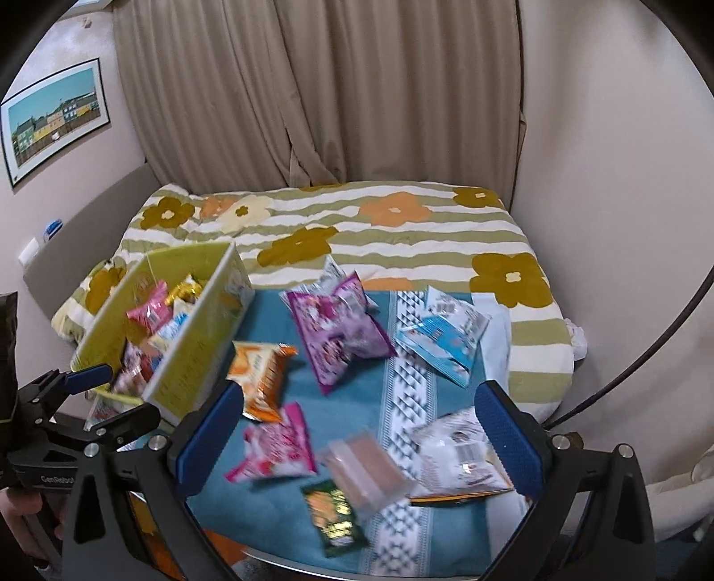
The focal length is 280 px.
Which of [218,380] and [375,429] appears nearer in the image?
[375,429]

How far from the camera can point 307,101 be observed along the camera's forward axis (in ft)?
3.426

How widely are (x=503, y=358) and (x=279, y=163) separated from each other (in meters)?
1.367

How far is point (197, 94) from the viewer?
97.1cm

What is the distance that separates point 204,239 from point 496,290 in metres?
1.142

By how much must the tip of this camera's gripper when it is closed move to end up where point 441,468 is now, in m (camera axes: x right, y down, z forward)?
(0.079, 0.119, 0.089)

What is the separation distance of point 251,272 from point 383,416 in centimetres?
69.4

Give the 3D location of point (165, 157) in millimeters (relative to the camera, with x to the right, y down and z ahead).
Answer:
(-1188, -908, 1200)

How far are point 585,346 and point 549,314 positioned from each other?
0.737 feet

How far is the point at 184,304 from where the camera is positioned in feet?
1.312

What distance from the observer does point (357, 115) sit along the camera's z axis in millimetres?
1127

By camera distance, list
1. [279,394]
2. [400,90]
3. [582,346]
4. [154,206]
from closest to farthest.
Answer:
[279,394], [582,346], [400,90], [154,206]

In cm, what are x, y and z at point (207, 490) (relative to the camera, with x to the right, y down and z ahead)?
(-19.9, 24.6, 26.1)

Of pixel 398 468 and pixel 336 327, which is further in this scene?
pixel 336 327

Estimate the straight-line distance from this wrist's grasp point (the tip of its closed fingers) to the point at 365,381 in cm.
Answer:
24.5

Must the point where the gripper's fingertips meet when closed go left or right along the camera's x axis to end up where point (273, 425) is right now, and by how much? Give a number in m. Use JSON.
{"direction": "left", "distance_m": 0.102}

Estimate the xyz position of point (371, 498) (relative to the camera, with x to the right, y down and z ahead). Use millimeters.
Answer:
(15, 202, 234)

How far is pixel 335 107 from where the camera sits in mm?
1075

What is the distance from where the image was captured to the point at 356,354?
0.359 meters

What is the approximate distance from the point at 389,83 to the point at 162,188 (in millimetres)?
1340

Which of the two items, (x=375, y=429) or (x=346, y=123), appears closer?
(x=375, y=429)

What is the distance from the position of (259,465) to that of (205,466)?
0.234m

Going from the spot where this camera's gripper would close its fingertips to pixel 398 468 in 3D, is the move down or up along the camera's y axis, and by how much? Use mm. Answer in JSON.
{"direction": "down", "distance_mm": 145}

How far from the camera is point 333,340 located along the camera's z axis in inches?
12.91

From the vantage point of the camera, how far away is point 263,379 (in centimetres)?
32.2

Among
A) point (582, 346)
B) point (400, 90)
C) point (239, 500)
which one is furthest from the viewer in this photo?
point (400, 90)

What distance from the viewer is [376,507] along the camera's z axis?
9.22 inches
